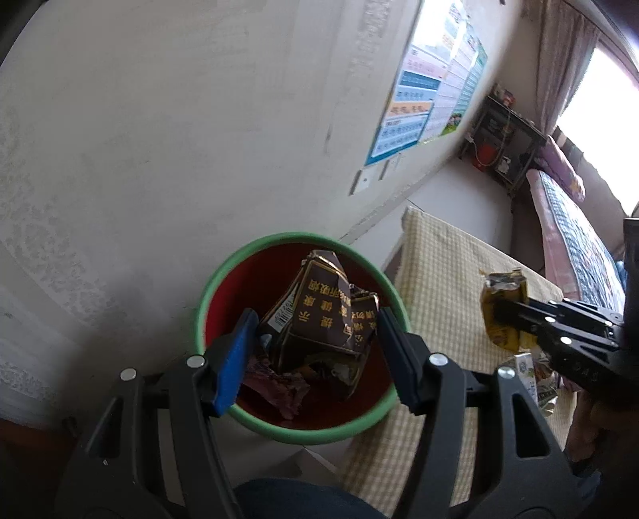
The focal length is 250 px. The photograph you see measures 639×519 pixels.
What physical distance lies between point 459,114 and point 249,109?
4.505ft

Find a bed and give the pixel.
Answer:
[571, 227]

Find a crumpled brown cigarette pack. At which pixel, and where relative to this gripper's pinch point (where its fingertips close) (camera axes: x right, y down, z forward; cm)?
(320,315), offset (0.1, -0.7, -2.8)

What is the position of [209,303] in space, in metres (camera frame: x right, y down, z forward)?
(-0.119, 0.057, 0.247)

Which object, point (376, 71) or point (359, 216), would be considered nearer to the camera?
point (376, 71)

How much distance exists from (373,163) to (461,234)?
33.6cm

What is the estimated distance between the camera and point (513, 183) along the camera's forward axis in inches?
68.94

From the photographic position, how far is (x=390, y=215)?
1.162m

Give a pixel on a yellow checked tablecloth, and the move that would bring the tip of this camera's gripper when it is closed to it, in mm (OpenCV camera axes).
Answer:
(439, 279), offset (195, 11, 230)

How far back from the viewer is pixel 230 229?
39.4cm

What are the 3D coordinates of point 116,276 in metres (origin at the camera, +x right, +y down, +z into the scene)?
(-0.274, 0.034, 0.249)

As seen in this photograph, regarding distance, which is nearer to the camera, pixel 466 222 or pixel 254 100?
pixel 254 100

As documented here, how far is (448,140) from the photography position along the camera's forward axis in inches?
51.48

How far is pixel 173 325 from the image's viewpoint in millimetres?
421

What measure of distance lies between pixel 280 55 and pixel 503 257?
568mm

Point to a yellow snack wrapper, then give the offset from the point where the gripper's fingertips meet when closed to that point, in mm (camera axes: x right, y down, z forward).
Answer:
(499, 295), offset (132, -2, 11)

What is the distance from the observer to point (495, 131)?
5.647 ft

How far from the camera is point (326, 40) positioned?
0.251 meters

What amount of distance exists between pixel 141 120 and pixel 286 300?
22.4 centimetres

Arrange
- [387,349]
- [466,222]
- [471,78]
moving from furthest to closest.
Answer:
[466,222]
[471,78]
[387,349]

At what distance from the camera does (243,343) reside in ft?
0.300
